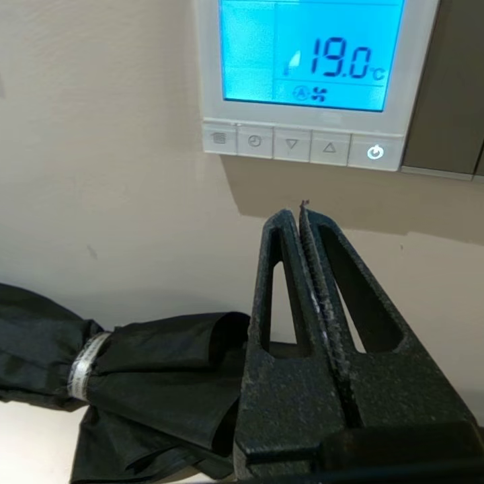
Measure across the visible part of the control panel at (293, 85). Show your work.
True size ~ 8.4 cm
Edge pixels: (201, 85), (419, 85)
Apparent size = 419 - 201 = 218 px
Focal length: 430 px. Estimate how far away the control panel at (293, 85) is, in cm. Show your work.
Depth = focal length * true size / apparent size = 430 * 8.4 / 218 = 16.6 cm
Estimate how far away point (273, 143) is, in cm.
18.6
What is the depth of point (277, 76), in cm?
16.9
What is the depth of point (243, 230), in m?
0.24
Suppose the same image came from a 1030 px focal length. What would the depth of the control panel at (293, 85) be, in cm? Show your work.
Depth = focal length * true size / apparent size = 1030 * 8.4 / 218 = 39.7 cm
